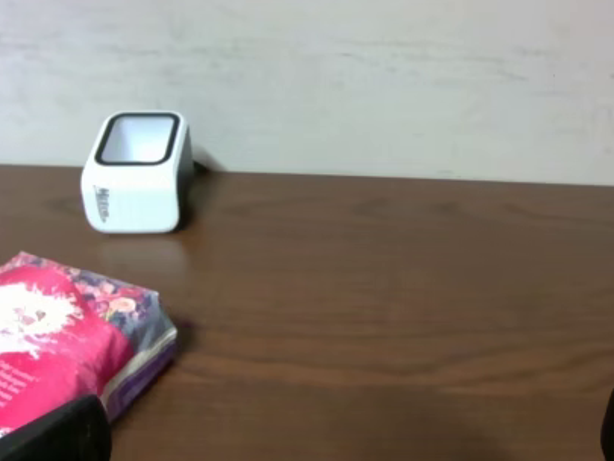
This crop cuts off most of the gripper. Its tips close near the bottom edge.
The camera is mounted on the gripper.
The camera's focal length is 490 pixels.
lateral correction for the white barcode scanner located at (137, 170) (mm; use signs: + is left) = 196
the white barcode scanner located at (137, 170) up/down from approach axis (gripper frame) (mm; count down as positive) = 42
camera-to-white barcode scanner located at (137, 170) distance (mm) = 451
